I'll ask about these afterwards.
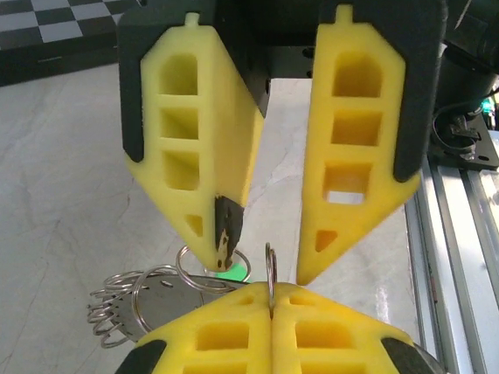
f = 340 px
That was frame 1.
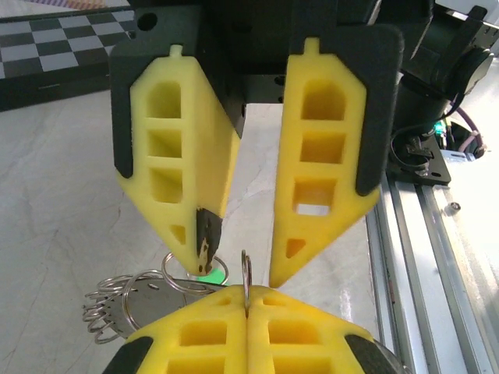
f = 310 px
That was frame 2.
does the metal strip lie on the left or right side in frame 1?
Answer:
right
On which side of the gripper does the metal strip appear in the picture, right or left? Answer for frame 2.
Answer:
right
